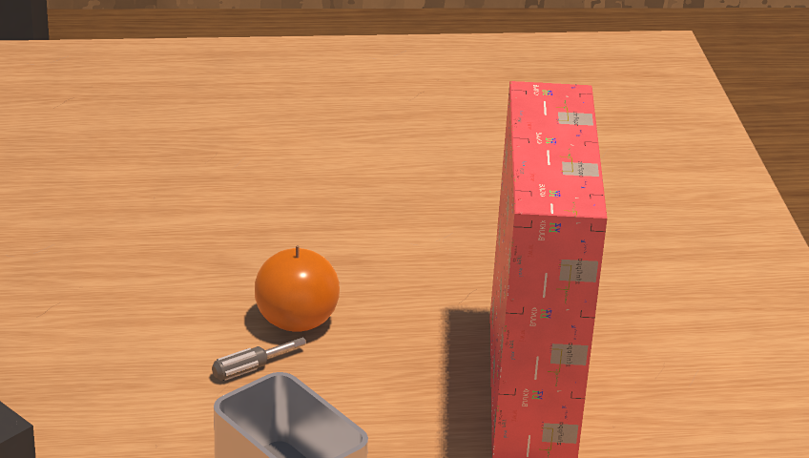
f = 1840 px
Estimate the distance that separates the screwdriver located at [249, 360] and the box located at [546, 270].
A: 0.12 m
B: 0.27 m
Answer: B
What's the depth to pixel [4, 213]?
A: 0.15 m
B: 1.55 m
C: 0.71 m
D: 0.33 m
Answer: B
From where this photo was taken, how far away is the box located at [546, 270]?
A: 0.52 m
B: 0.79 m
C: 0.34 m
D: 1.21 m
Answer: D
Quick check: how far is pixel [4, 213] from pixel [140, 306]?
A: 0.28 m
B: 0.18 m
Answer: B
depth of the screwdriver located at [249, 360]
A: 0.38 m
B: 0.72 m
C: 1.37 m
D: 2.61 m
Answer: C
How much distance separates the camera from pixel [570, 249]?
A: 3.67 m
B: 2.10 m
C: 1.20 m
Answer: C
